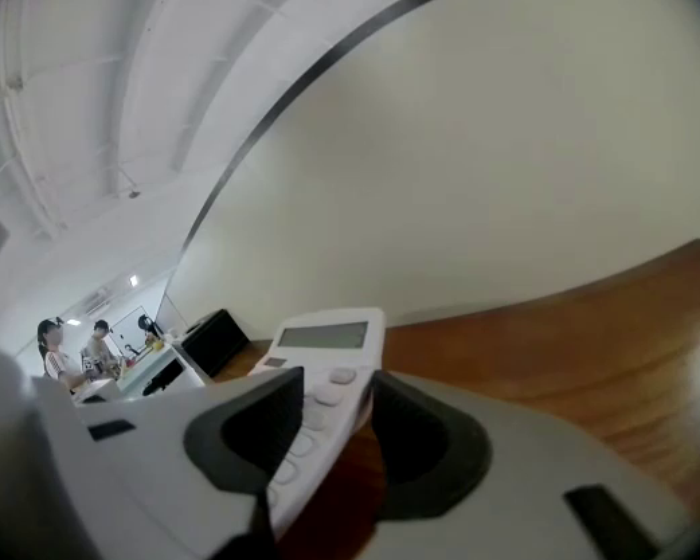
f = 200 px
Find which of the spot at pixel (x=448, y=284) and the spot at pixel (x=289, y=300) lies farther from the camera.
the spot at pixel (x=289, y=300)

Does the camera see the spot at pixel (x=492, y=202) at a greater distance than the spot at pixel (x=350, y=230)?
no

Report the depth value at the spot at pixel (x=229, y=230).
10.5 inches

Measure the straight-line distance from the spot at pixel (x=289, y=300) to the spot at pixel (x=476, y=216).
9.9 inches

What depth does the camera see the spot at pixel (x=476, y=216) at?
5.6 inches

